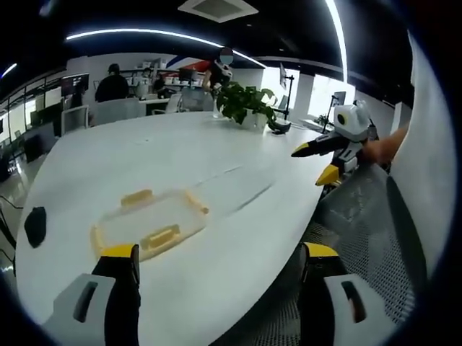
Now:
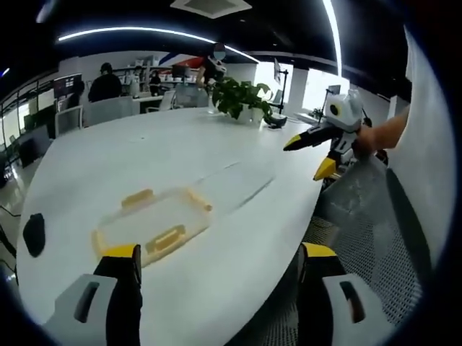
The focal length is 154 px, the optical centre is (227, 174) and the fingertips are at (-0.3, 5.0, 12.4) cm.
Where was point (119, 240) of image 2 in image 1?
[117, 239]
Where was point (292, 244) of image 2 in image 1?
[287, 249]
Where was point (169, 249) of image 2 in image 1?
[163, 247]
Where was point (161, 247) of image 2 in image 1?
[155, 245]
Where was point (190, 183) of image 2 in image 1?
[189, 186]
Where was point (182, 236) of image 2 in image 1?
[177, 235]
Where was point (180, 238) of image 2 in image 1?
[174, 238]
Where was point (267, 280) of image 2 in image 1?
[259, 282]
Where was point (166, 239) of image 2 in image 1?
[160, 237]
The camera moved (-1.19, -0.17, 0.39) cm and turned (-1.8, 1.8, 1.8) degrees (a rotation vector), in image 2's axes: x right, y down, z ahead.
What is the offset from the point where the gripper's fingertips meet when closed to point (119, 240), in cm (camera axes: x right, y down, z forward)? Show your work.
Match in image 1: (117, 239)
Lens distortion: too large to triangulate
Depth ~ 16.5 cm
Right of the camera ~ -15.7 cm
Down from the camera ~ 9.5 cm
Offset = (right, down, depth) - fingertips = (-15.7, 9.5, 16.5) - (-0.3, 5.0, 12.4) = (-15.4, 4.5, 4.1) cm
If I closed now, would that point be between the fingertips? no
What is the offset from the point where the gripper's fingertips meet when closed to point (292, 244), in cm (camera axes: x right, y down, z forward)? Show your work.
Match in image 1: (287, 249)
Lens distortion: too large to triangulate
Depth ~ 20.9 cm
Right of the camera ~ 10.2 cm
Down from the camera ~ 10.9 cm
Offset = (right, down, depth) - fingertips = (10.2, 10.9, 20.9) - (-0.3, 5.0, 12.4) = (10.5, 5.9, 8.5) cm
If I closed now, would that point be between the fingertips? no
